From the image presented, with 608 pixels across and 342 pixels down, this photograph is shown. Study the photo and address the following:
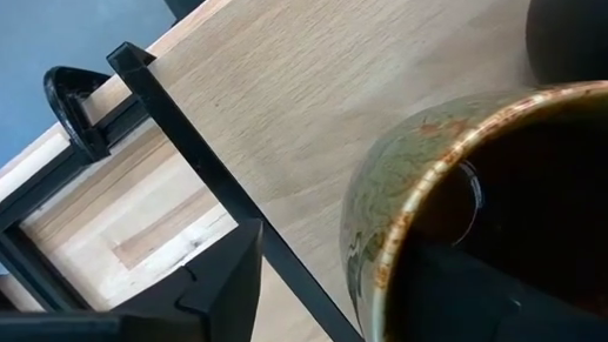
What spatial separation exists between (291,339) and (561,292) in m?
0.28

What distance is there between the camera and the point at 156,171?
0.33 meters

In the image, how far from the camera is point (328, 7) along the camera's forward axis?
0.17 m

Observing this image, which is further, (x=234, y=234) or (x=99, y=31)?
(x=99, y=31)

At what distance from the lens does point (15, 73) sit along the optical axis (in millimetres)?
1084

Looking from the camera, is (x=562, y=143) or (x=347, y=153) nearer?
(x=562, y=143)

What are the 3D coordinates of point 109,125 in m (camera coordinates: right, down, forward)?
(-0.161, -0.038, 0.311)

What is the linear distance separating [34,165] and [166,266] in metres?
0.14

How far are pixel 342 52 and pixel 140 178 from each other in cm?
23.0

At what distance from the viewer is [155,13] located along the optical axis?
1.08m

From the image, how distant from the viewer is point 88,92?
1.051ft

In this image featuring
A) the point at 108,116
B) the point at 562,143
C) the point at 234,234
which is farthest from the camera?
the point at 108,116

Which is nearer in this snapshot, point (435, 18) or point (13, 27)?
point (435, 18)

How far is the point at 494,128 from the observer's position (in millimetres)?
71

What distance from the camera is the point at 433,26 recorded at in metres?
0.18

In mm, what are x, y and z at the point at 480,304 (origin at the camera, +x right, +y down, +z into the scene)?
(30, 22, 64)

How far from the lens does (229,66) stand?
0.581 ft

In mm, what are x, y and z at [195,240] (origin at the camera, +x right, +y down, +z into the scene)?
(-97, 62, 340)

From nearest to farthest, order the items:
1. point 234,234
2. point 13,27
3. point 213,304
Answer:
point 213,304 < point 234,234 < point 13,27

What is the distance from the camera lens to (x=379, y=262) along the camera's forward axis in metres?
0.07

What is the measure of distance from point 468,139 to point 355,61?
0.12 m

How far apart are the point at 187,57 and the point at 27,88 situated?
1.20 m

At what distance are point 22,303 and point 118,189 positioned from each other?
13.4cm
